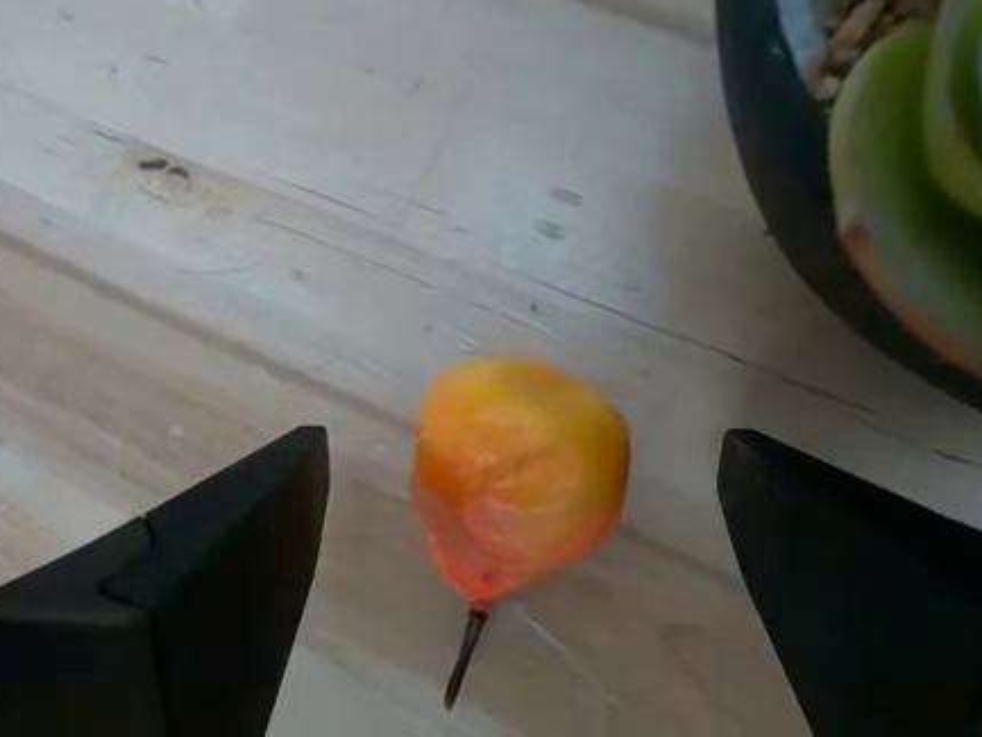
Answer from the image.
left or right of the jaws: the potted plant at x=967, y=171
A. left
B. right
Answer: B. right
